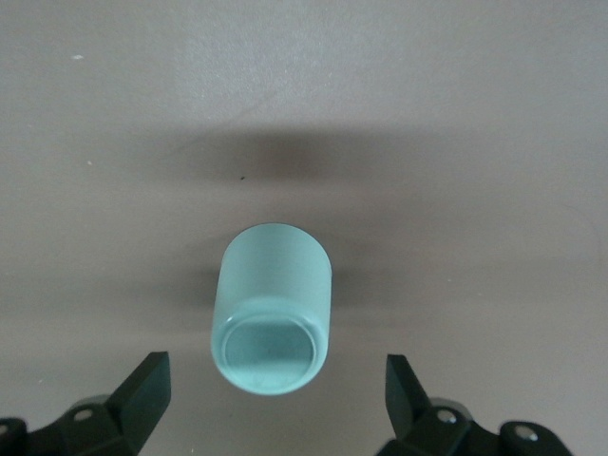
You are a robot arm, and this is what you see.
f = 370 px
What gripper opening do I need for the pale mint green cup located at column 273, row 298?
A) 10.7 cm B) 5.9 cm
B
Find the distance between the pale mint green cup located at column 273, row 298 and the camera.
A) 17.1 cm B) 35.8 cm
A
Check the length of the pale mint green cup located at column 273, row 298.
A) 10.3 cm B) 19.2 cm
A
